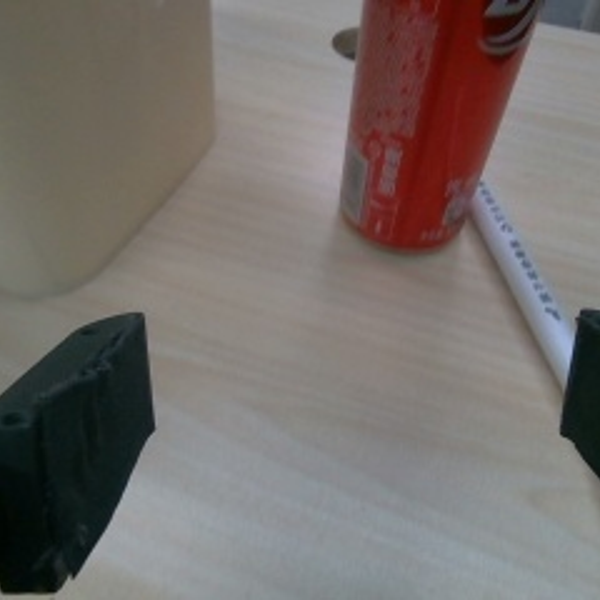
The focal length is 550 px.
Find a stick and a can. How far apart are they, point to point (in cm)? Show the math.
Stick: pixel (526, 283), depth ≈ 21.6 cm
Can: pixel (423, 113), depth ≈ 18.4 cm
Difference in the image plane ≈ 7.4 cm
Depth difference = 21.6 − 18.4 = 3.2 cm
Total distance = √(difference in the image plane² + depth difference²) = √(7.4² + 3.2²) = 8.1 cm
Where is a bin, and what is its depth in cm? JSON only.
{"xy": [6, 123], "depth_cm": 15.5}
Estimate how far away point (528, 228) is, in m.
0.252
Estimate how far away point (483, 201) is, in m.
0.244
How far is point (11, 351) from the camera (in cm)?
19.7
